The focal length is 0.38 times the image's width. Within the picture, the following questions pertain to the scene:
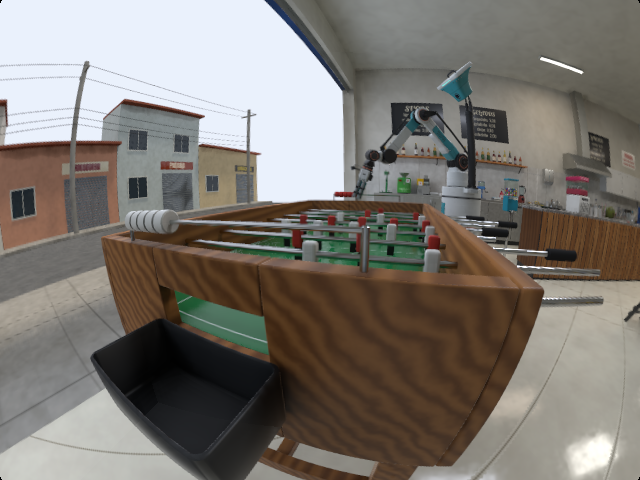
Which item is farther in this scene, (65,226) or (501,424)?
(65,226)

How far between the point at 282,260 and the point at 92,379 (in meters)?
1.65

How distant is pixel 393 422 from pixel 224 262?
26.6 centimetres

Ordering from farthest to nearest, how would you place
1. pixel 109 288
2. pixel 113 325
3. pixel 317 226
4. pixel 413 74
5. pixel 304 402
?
pixel 413 74, pixel 109 288, pixel 113 325, pixel 304 402, pixel 317 226

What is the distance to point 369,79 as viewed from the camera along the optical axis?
4717 millimetres

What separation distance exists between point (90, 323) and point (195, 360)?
213.2 cm

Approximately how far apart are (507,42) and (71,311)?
732.5 cm

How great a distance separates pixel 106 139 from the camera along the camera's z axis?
884.5cm

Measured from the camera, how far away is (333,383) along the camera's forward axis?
0.23m

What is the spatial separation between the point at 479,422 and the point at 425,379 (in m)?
0.11

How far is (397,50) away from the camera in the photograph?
11.911 feet

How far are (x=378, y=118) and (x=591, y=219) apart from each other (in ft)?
15.23

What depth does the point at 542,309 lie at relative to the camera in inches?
58.93

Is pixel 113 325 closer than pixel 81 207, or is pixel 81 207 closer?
pixel 113 325

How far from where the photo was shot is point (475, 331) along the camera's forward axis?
0.17 m

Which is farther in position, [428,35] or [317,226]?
[428,35]

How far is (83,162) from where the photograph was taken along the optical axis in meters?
6.73

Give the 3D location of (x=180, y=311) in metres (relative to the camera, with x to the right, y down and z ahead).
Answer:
(-0.262, 0.134, 0.385)

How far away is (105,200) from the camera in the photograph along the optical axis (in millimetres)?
8217

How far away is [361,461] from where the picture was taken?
2.088 feet

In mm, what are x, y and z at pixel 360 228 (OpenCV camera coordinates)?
(34, -10, 198)

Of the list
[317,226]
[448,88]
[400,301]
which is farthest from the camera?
[448,88]

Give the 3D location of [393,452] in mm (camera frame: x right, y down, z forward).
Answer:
(100, 288, 224)
